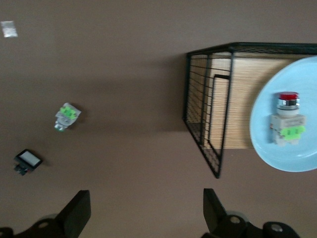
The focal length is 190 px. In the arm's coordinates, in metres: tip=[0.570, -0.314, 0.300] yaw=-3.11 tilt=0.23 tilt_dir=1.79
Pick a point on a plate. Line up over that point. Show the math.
Plate: pixel (297, 156)
Going straight down, the gripper lands at: (149, 106)
Gap right in the picture ≈ 0.259 m
Gap up in the picture ≈ -0.059 m
Picture right, in the arm's axes = (cos(yaw), sin(yaw)) = (cos(-3.11), sin(-3.11)) = (-1.000, -0.032)
Picture up, in the arm's axes = (-sin(yaw), cos(yaw)) = (0.032, -1.000)
Move = gap right · picture right + gap up · picture up = 0.259 · (-1.000, -0.032) + (-0.059) · (0.032, -1.000) = (-0.261, 0.051) m
Target = tip + move = (0.570, -0.314) + (-0.261, 0.051) = (0.309, -0.263) m
Distance to move = √((-0.261)² + 0.051²) = 0.266 m
Lined up before moving (within 0.02 m)? 0.266 ≥ 0.02, so no
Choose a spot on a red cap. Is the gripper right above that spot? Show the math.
Red cap: pixel (288, 96)
Going straight down, the gripper lands at: (149, 106)
Gap right in the picture ≈ 0.215 m
Gap up in the picture ≈ 0.051 m
Picture right, in the arm's axes = (cos(yaw), sin(yaw)) = (cos(-3.11), sin(-3.11)) = (-1.000, -0.032)
Picture up, in the arm's axes = (-sin(yaw), cos(yaw)) = (0.032, -1.000)
Move = gap right · picture right + gap up · picture up = 0.215 · (-1.000, -0.032) + 0.051 · (0.032, -1.000) = (-0.213, -0.058) m
Target = tip + move = (0.570, -0.314) + (-0.213, -0.058) = (0.357, -0.372) m
Distance to move = √((-0.213)² + (-0.058)²) = 0.221 m
Lined up (within 0.02 m)? 0.221 ≥ 0.02, so no
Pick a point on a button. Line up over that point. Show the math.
Button: pixel (287, 121)
Going straight down, the gripper lands at: (149, 106)
Gap right in the picture ≈ 0.216 m
Gap up in the picture ≈ 0.012 m, ignoring height (the point only appears below the landing spot because of the viewpoint)
Picture right, in the arm's axes = (cos(yaw), sin(yaw)) = (cos(-3.11), sin(-3.11)) = (-1.000, -0.032)
Picture up, in the arm's axes = (-sin(yaw), cos(yaw)) = (0.032, -1.000)
Move = gap right · picture right + gap up · picture up = 0.216 · (-1.000, -0.032) + 0.012 · (0.032, -1.000) = (-0.216, -0.019) m
Target = tip + move = (0.570, -0.314) + (-0.216, -0.019) = (0.354, -0.333) m
Distance to move = √((-0.216)² + (-0.019)²) = 0.217 m
Lined up before moving (within 0.02 m)? 0.217 ≥ 0.02, so no
